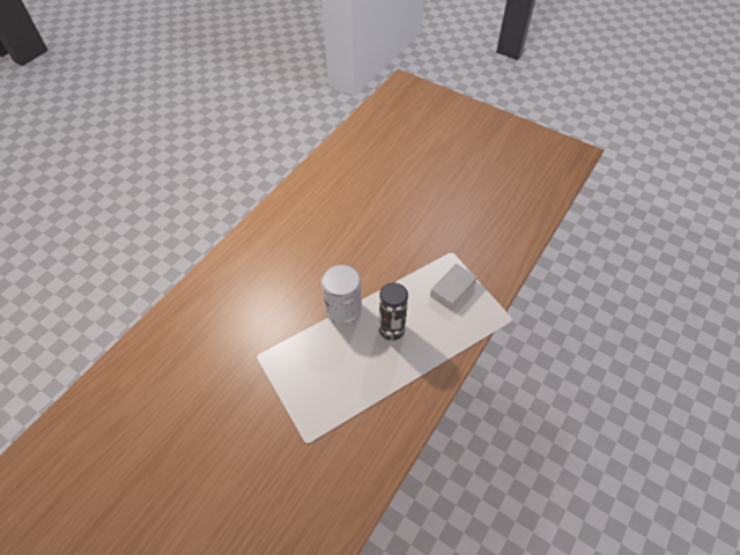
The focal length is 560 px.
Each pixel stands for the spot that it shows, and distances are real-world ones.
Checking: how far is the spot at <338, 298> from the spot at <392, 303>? 109 mm.
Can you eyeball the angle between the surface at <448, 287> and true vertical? 90 deg.
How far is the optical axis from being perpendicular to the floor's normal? 55 deg.
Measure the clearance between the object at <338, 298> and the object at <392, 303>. 44 mm.
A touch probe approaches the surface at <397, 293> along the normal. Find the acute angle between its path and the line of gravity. 0 deg.
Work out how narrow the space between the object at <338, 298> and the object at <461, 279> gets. 142 mm.
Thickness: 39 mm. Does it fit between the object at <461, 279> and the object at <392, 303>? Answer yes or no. Yes.
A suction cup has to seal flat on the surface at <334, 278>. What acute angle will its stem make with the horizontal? 90 deg.
